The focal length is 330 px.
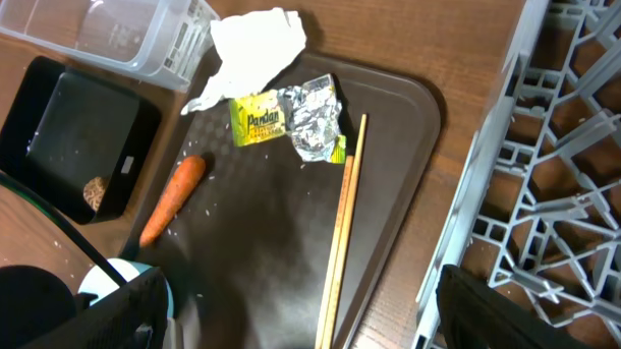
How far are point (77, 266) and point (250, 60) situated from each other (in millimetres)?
378

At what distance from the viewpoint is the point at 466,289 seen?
75mm

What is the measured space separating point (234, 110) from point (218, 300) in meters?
0.219

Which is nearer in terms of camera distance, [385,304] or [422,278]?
[422,278]

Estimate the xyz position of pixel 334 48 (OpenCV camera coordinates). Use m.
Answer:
(0.027, -0.142, 0.372)

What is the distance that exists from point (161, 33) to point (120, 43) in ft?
0.670

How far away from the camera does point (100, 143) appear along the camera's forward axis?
480 millimetres

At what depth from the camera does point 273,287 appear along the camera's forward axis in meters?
0.347

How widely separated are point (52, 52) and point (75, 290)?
41.4cm

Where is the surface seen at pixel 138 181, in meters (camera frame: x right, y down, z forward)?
(-0.232, 0.010, 0.442)

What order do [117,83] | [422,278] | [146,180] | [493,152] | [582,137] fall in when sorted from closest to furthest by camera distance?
1. [422,278]
2. [493,152]
3. [582,137]
4. [146,180]
5. [117,83]

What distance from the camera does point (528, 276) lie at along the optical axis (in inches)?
10.16

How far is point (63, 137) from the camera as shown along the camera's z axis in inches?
20.22

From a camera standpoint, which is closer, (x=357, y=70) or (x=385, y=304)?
(x=385, y=304)

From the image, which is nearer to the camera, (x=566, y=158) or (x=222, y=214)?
(x=566, y=158)

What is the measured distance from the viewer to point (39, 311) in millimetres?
166

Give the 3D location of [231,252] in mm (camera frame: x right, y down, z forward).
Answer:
(-89, 88, 372)

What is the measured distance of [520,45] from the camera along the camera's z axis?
211 millimetres

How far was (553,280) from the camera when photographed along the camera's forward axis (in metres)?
0.258

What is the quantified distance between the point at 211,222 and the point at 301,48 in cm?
22.3

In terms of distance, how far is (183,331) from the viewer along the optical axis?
0.378 metres

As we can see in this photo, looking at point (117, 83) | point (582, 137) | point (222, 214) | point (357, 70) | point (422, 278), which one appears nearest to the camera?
point (422, 278)

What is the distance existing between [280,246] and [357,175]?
111 millimetres
